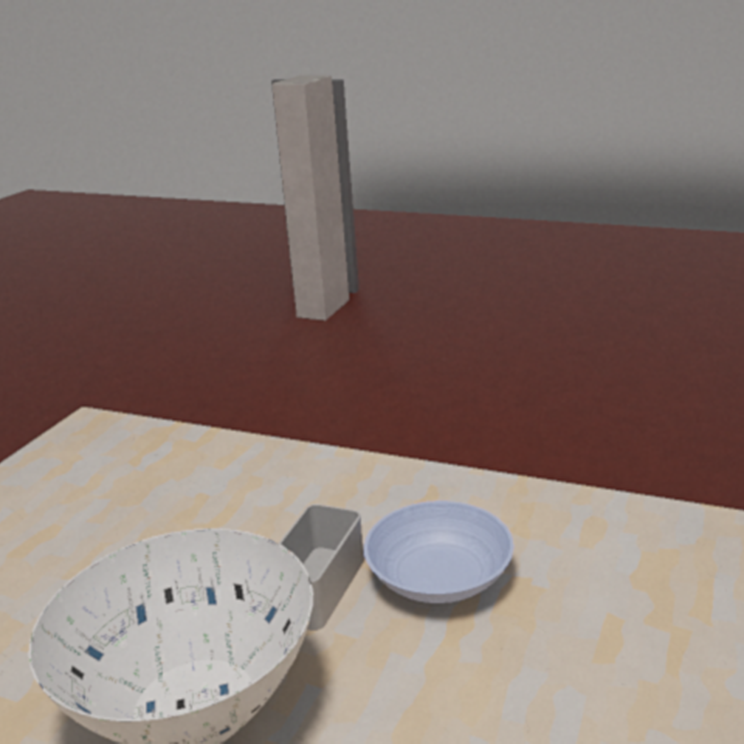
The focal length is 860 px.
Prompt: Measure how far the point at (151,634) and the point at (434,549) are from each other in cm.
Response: 24.8 centimetres

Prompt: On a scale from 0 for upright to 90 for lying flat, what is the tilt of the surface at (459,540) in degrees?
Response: 53°

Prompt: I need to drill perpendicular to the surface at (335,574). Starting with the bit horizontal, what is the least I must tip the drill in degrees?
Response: 0°

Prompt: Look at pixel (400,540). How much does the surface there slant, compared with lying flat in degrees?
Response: 45°

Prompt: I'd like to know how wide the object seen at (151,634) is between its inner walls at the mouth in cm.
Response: 18.0 centimetres

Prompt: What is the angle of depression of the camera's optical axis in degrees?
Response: 26°

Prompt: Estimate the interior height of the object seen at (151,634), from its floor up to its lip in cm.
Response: 8.4 centimetres

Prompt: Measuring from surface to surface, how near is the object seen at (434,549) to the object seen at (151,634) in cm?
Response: 8.6 centimetres

